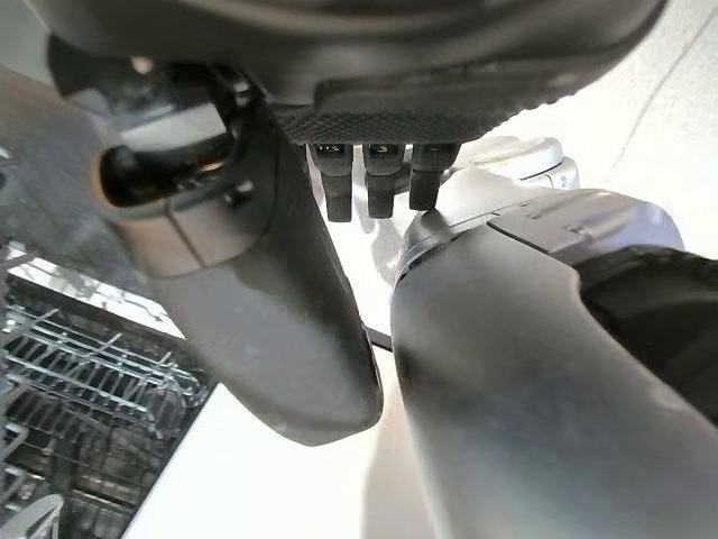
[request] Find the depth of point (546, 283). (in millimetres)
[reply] About 83 millimetres
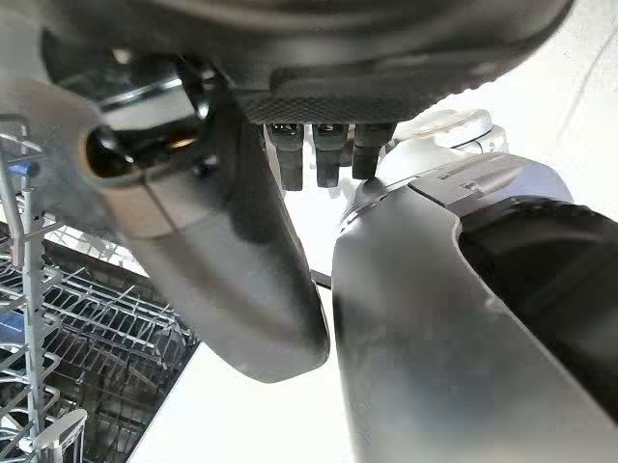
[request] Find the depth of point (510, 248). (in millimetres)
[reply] About 66 millimetres
